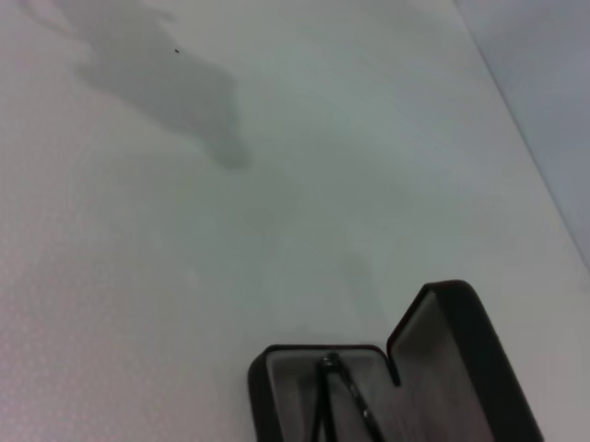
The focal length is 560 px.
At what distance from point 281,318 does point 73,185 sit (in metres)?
0.110

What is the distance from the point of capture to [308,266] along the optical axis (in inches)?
11.39

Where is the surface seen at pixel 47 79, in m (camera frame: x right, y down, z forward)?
(-0.117, -0.066, 0.259)

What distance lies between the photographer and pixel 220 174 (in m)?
0.288

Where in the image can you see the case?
(396, 386)

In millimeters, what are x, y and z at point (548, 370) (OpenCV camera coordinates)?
(155, 93, 353)

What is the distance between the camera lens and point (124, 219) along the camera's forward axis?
245 millimetres

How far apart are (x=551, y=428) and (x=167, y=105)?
0.937 ft

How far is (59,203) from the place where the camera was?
0.233 m

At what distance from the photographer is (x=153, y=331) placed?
8.96 inches

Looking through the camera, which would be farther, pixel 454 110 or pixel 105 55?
pixel 454 110

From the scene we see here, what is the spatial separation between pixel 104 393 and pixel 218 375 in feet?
0.153

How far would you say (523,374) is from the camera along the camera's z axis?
339mm

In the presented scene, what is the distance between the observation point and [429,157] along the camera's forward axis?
0.398m

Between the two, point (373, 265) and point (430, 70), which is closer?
point (373, 265)

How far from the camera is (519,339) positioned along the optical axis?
35.3cm

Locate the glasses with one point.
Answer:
[359,403]

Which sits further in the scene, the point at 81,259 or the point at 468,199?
the point at 468,199

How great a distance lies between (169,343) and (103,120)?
11.1cm
